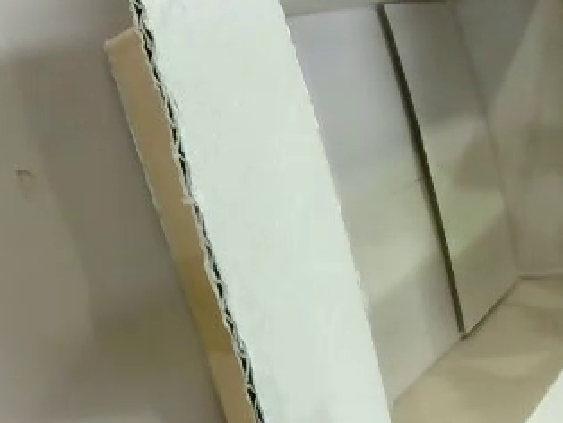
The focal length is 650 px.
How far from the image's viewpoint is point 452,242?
468 millimetres

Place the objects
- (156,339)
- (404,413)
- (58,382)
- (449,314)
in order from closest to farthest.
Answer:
(58,382) < (156,339) < (404,413) < (449,314)

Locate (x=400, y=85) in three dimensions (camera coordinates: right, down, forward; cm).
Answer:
(8.4, -8.8, 44.7)

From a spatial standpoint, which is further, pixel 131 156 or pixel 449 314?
pixel 449 314

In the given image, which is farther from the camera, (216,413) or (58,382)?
(216,413)

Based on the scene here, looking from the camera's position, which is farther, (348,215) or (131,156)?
(348,215)

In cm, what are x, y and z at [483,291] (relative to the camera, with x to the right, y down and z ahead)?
(16.1, 5.9, 49.9)

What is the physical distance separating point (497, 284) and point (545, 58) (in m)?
0.185

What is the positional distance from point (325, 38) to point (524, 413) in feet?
0.818

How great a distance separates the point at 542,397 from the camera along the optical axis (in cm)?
35.4

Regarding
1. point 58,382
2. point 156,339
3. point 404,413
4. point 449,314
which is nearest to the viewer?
point 58,382

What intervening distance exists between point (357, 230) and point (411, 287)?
67 mm

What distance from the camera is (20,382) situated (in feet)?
0.780

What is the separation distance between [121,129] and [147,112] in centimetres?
1.6

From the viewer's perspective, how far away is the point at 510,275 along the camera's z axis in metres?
0.538

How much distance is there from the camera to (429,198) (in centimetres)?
45.9

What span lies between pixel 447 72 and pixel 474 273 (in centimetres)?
15.5

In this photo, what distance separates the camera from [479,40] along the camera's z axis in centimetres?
51.8

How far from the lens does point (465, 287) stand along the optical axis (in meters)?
0.478

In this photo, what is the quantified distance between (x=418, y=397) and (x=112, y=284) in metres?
0.223

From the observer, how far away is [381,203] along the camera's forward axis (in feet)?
1.366

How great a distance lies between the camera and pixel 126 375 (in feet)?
0.897

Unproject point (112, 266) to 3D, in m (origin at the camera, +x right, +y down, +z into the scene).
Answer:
(-0.073, 0.023, 0.275)
